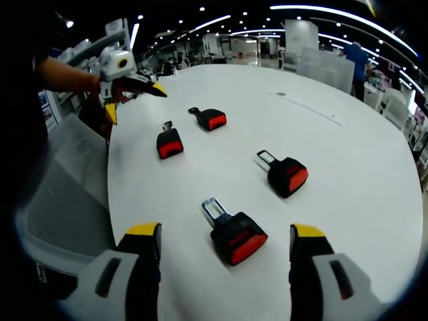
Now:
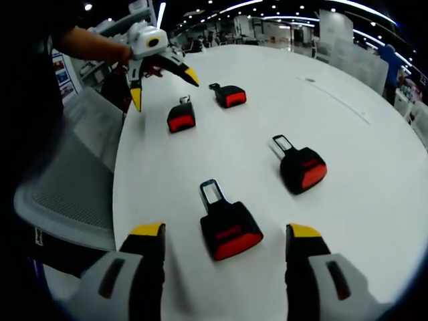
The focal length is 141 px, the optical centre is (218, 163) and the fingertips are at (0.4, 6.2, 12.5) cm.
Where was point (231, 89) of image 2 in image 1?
[211, 112]
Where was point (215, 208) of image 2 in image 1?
[220, 221]
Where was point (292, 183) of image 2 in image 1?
[281, 189]
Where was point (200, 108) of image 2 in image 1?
[184, 132]
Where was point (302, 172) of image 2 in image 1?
[288, 179]
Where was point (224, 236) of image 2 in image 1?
[236, 241]
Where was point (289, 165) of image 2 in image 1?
[275, 175]
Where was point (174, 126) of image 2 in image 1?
[163, 152]
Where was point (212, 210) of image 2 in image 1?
[218, 224]
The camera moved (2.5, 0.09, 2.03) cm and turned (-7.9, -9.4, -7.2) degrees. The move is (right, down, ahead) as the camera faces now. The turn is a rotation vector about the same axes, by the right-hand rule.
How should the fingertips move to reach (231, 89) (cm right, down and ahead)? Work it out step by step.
Same point in image 1: (211, 112)
Lens distortion: too large to triangulate
Depth: about 27.5 cm
Right of the camera: about 2.6 cm
Down from the camera: about -16.2 cm
Offset = (right, down, depth) - fingertips = (2.6, -16.2, 27.5) - (0.4, 6.2, 12.5) = (2.2, -22.4, 15.0) cm
Between the fingers? no
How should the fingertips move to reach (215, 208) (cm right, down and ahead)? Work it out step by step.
Same point in image 1: (220, 221)
Lens distortion: small
With the camera's turn undone = (220, 221) rotated by (7.9, 9.4, 7.2) degrees = (237, 201)
Disparity in x = 237 - 215 = 22 px
Pixels from centre = 237 - 218 = 19 px
Depth = (focal length * move right - pixels from centre * move ahead) / disparity = (141 * 2.5 - 19 * 2.03) / 22 = (352.5 - 38.57) / 22 = 313.93 / 22 = 14.3 cm
Right of the camera = (x - centre x) * depth / focal length = (215 - 218) * 14.3 / 141 = -0.3 cm
Down from the camera = (y - centre y) * depth / focal length = (208 - 163) * 14.3 / 141 = 4.6 cm
Offset = (right, down, depth) - fingertips = (-0.3, 4.6, 14.3) - (0.4, 6.2, 12.5) = (-0.7, -1.6, 1.8) cm
Between the fingers? no
